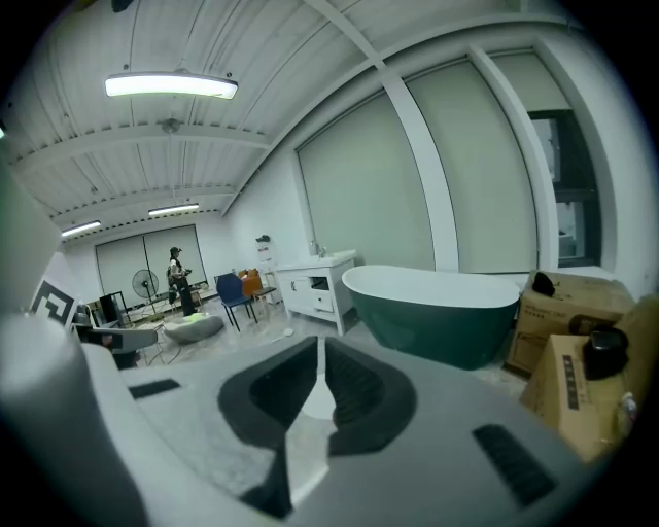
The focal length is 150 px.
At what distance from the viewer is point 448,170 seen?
105.5 centimetres

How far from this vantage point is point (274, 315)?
2.391 metres

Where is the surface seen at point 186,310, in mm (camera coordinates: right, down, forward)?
(-3188, 1152, 2881)

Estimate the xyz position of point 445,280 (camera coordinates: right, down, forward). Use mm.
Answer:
(986, 152, 1048)

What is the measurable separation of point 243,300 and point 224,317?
3.305ft

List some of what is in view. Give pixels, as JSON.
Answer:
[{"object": "mat", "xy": [317, 396]}]

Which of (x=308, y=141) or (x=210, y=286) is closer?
(x=308, y=141)

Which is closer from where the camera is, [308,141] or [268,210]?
[308,141]

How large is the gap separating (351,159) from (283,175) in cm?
116.3

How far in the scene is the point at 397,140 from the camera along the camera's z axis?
4.099 feet

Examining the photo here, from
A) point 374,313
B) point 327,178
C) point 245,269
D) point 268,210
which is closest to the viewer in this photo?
point 374,313

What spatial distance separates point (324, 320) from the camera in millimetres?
1920

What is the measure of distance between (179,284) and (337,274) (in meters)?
3.705

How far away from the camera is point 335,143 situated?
1.720 m

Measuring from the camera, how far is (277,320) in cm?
218.9

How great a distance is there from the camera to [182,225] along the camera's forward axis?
153.07 inches

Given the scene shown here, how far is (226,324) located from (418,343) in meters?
2.723

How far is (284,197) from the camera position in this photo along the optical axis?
2372 millimetres
